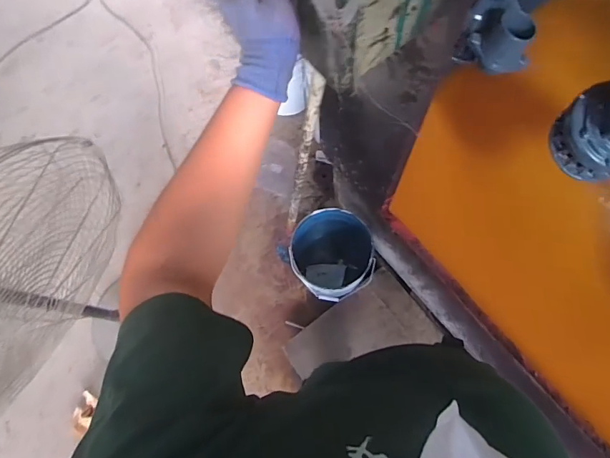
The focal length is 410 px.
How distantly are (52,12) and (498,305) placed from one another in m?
2.827

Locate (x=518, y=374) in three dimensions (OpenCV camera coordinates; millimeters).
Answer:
(686, 468, 1292)

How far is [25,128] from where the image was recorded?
198.5 centimetres

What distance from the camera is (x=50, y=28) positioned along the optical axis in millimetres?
2261

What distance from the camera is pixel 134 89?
6.872 ft

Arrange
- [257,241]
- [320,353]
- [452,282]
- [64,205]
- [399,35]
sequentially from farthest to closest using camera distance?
1. [257,241]
2. [320,353]
3. [452,282]
4. [64,205]
5. [399,35]

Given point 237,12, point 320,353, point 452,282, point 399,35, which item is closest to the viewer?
point 237,12

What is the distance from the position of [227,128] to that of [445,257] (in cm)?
189.3

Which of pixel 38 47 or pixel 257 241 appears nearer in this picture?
pixel 257 241

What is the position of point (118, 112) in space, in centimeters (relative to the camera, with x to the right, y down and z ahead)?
(-92.6, -57.8, 205.6)

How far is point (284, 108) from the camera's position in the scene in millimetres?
1796

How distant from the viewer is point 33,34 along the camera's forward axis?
2.244m

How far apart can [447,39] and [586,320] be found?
1.448 meters

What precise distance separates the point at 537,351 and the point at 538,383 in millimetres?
770

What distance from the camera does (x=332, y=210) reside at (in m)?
1.523

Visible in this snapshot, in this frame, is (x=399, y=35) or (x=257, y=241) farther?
(x=257, y=241)

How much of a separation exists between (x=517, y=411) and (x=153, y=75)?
7.094 feet

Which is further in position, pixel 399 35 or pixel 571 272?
pixel 571 272

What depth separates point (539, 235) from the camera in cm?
168.2

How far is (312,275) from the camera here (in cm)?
165.0

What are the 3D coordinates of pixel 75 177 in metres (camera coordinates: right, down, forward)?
(-0.466, -0.106, 0.844)

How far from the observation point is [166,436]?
9.52 inches

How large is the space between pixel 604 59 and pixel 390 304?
139.0 cm
